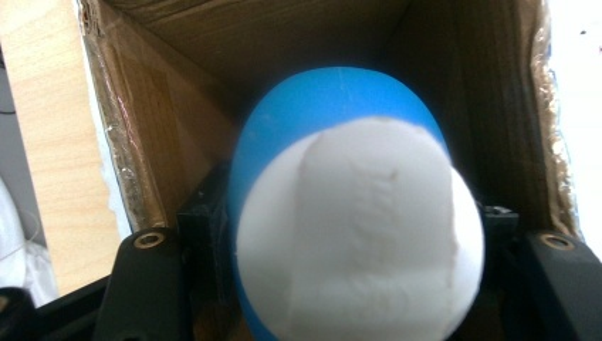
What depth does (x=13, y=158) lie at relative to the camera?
99.0cm

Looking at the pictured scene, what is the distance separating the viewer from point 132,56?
0.08 meters

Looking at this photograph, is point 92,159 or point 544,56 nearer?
point 544,56

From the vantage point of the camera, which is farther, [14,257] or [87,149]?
[14,257]

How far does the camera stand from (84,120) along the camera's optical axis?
0.868 feet

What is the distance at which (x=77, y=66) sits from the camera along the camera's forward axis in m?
0.26

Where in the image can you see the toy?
(351, 213)

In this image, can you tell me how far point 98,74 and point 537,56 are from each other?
0.323 feet

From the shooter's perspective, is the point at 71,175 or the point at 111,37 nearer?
the point at 111,37

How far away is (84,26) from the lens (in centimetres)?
7.2

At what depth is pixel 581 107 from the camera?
21.5 cm

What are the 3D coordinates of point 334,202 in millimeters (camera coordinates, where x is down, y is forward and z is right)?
(6, 62, 7)

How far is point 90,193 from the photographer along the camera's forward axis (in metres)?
0.27

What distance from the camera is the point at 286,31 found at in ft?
0.32

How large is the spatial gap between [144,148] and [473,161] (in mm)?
81

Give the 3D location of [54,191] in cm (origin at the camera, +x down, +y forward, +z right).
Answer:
(1.8, 27.2, -22.0)

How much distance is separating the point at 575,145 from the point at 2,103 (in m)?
1.40

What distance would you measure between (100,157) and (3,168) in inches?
42.46
